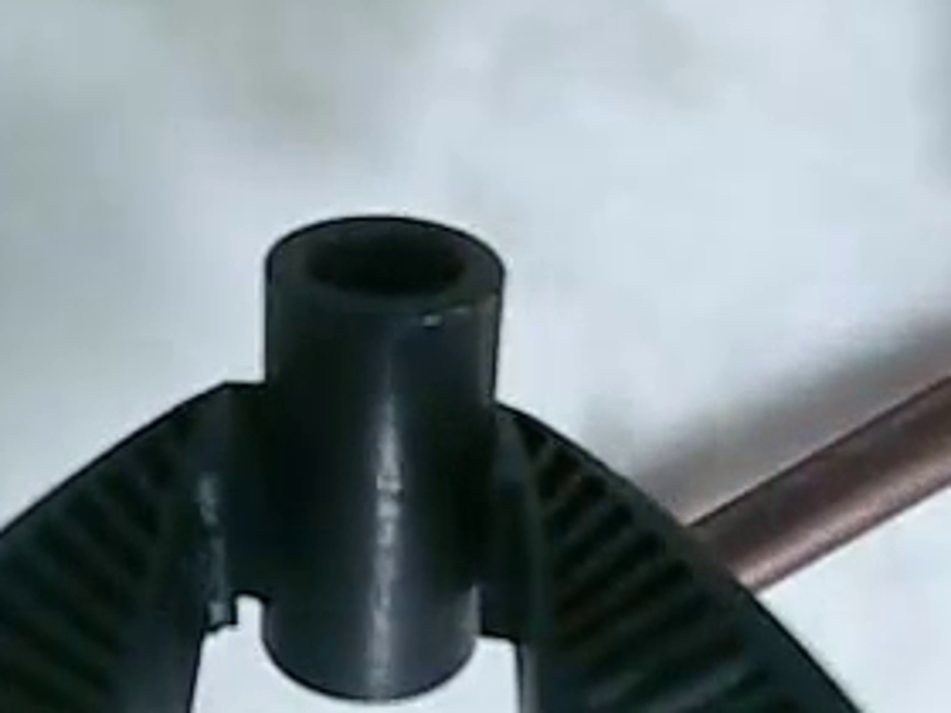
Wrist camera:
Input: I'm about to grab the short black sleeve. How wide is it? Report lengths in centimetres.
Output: 2.1 centimetres
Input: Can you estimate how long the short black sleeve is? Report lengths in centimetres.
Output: 4.1 centimetres
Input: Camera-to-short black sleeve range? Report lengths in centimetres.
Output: 11.6 centimetres
